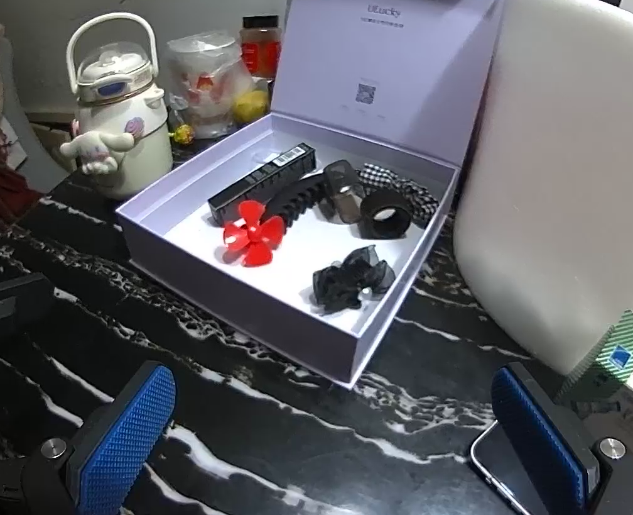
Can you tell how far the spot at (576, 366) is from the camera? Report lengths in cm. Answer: approx. 23.1 centimeters
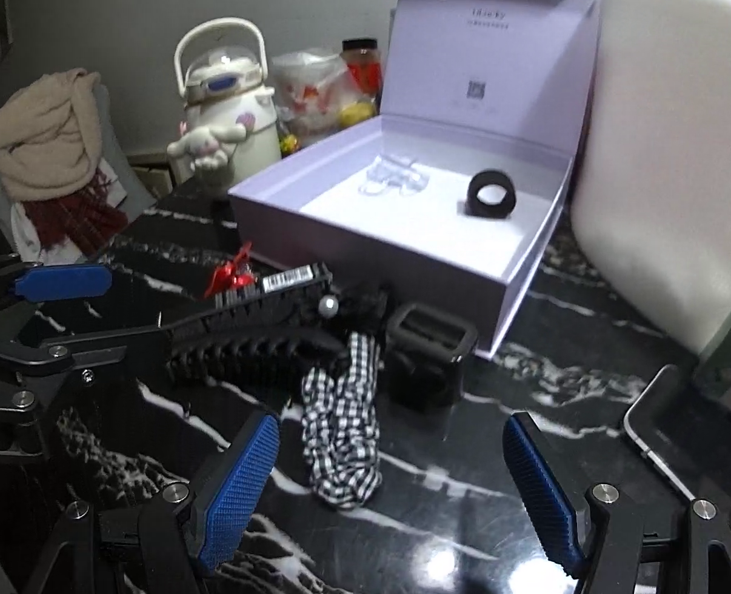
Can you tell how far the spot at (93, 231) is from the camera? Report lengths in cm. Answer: approx. 74.8 centimeters
